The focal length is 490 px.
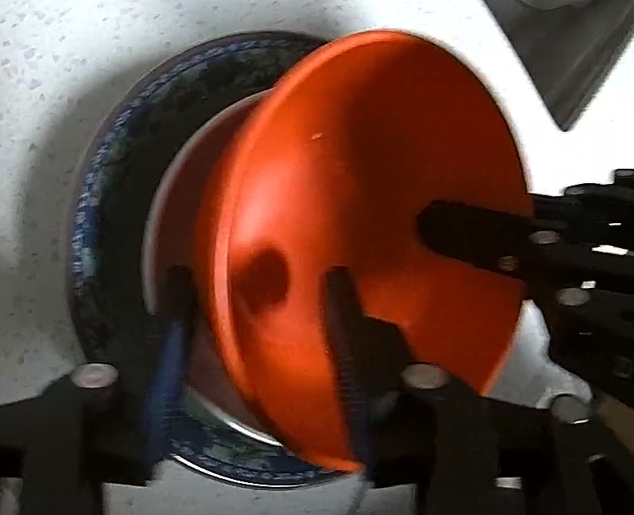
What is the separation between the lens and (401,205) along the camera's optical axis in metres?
0.173

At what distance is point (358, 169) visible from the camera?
0.167 meters

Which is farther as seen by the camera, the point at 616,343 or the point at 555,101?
the point at 555,101

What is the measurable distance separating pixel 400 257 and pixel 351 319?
0.248 feet

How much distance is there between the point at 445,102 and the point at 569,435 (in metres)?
0.120

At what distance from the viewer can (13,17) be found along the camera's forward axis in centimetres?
13.9

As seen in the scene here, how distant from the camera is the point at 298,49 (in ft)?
0.528

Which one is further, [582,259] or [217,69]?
[217,69]

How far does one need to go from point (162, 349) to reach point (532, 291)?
0.327ft

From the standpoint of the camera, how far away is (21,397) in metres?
0.140

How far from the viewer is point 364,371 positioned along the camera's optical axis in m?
0.087

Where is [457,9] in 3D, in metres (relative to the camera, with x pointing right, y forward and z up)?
(0.084, 0.248, 0.136)

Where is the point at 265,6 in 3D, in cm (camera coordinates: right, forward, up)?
(-2.1, 18.9, 10.5)

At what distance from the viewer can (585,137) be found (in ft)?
0.985

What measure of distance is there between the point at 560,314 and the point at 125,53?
16.5 cm

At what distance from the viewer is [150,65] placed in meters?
0.165

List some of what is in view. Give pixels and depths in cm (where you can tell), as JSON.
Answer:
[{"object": "white dish", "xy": [169, 197]}, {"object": "orange bowl", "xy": [353, 165]}, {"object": "blue-patterned plate", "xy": [113, 157], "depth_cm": 13.2}]

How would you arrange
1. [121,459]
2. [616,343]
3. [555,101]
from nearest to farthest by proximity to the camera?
[121,459] < [616,343] < [555,101]
